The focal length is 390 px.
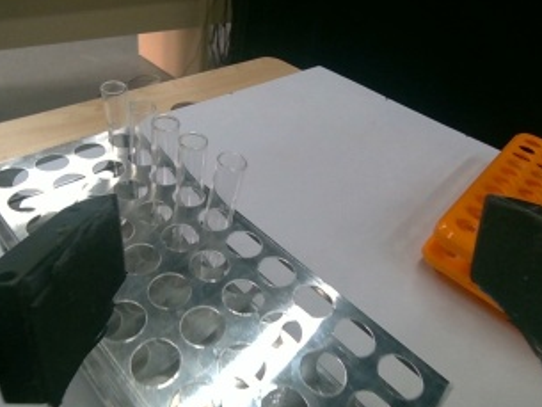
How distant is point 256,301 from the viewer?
0.570 ft

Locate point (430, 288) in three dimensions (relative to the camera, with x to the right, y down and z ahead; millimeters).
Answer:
(122, 65, 298)

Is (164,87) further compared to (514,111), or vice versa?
(514,111)

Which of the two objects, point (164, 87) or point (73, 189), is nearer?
point (73, 189)

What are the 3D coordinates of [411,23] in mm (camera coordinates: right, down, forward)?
(391, -502, 1086)

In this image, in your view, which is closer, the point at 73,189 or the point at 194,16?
the point at 73,189

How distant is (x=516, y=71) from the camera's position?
0.934 m

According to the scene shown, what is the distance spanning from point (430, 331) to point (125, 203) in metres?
0.218

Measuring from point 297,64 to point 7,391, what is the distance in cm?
148.2

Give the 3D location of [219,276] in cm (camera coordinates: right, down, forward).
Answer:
(-2.5, 3.4, 18.1)

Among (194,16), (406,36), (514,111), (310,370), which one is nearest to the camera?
(310,370)

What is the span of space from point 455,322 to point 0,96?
197.8cm

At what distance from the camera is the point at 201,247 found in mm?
192

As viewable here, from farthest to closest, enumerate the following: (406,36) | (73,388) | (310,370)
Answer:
(406,36)
(73,388)
(310,370)

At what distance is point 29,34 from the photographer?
1287mm

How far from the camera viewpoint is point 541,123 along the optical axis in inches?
36.46

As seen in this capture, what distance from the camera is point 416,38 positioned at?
1.088 meters

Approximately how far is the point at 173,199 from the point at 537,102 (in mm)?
1006

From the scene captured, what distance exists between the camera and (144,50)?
210.2cm

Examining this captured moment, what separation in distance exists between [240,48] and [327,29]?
1.072ft

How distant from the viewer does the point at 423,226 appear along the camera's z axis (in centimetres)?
35.5

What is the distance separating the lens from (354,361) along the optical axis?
0.160 m

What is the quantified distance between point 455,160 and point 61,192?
0.421 meters
